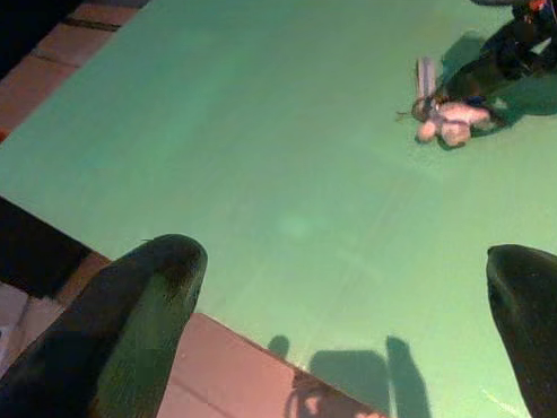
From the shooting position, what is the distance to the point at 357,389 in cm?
28.3

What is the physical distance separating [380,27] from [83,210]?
13.26 inches

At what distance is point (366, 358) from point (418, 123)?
7.89 inches

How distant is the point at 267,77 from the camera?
1.521 feet

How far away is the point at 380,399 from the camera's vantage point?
276 mm

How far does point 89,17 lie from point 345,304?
2.549 feet

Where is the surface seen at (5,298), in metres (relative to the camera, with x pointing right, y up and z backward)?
(-0.618, -0.204, -1.056)

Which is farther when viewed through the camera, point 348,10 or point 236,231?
point 348,10

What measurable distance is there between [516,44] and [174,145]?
30.0cm

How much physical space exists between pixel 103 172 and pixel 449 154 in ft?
1.040

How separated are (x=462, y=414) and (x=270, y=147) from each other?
25.8cm

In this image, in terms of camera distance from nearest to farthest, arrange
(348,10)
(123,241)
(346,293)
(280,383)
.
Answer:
(346,293) → (123,241) → (348,10) → (280,383)

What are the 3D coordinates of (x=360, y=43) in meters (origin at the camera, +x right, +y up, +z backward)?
(0.082, 0.163, -0.454)

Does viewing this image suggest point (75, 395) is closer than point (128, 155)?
Yes

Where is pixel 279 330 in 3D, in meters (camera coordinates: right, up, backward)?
(0.001, -0.085, -0.317)

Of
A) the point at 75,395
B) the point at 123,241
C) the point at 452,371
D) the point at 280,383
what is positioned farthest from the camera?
the point at 280,383

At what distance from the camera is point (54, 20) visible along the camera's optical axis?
2.848 feet

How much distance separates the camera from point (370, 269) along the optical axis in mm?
324

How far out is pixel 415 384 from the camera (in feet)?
0.903

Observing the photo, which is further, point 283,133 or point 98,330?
point 283,133

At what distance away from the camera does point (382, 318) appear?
303 millimetres

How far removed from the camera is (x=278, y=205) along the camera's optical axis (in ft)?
1.228

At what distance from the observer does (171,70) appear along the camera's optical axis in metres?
0.511
